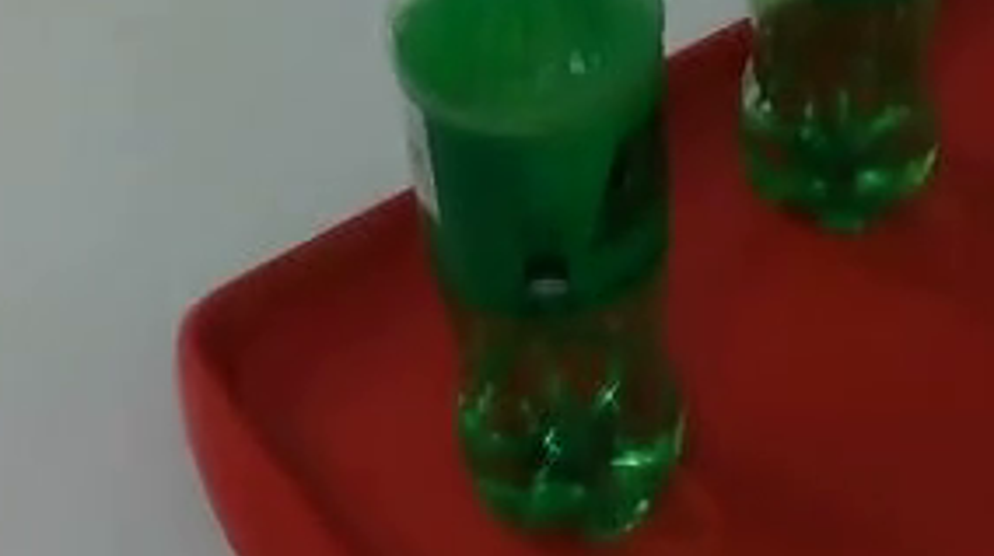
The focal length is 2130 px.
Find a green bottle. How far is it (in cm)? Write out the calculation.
Pixel: (530, 8)
Edge pixels: (410, 116), (658, 105)
Span in pixels = √((658 - 410)² + (116 - 105)²) = 248 px
Real span ≈ 5.5 cm
Depth = focal length × real span / span in pixels = 2130 × 5.5 / 248 = 47.2 cm
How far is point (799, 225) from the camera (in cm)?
64.9
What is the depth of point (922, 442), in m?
0.587
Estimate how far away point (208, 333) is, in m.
0.621
